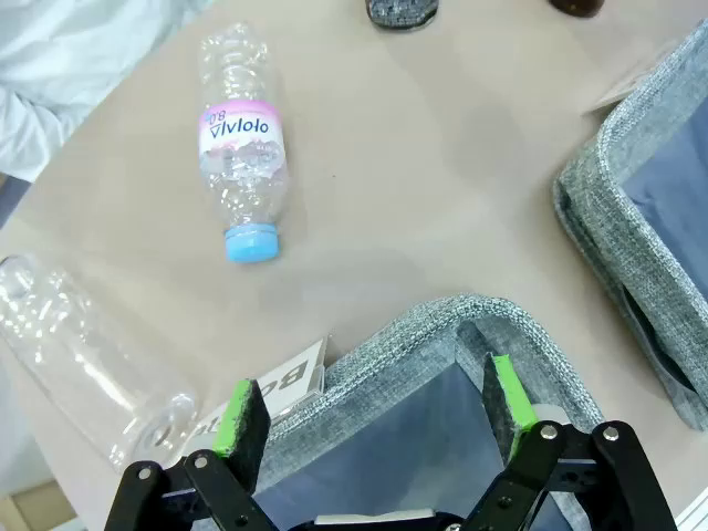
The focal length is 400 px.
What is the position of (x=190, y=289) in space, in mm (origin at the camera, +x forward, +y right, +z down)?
(270, -117, 12)

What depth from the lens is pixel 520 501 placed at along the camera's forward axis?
68 millimetres

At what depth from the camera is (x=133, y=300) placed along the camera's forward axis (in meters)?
0.277

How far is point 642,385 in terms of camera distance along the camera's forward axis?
8.40 inches

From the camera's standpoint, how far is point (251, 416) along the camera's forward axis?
121 millimetres

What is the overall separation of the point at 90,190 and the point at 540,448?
371mm

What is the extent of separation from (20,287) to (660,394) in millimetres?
563

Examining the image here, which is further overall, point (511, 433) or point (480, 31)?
point (480, 31)

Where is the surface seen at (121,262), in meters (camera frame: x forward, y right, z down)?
(0.283, -0.186, -0.007)

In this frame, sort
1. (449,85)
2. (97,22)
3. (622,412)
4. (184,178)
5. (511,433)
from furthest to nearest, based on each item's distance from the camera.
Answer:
(97,22) → (184,178) → (449,85) → (622,412) → (511,433)

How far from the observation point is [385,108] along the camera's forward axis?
26.1 cm

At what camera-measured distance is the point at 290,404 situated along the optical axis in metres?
0.176

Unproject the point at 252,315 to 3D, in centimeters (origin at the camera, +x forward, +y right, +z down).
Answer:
(26.0, -6.8, 2.9)

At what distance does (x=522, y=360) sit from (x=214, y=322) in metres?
0.198

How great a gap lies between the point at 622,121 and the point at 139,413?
1.199 feet

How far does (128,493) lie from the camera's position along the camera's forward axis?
77 millimetres

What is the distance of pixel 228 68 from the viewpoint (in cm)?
23.7

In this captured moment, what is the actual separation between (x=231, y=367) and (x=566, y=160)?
0.875 ft

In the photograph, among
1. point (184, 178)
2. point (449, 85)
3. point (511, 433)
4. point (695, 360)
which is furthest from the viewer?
point (184, 178)

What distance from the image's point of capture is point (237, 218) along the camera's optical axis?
233mm

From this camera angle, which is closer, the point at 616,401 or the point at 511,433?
the point at 511,433

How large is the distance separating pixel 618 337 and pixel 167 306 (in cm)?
31.4

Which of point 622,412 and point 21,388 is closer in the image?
point 622,412
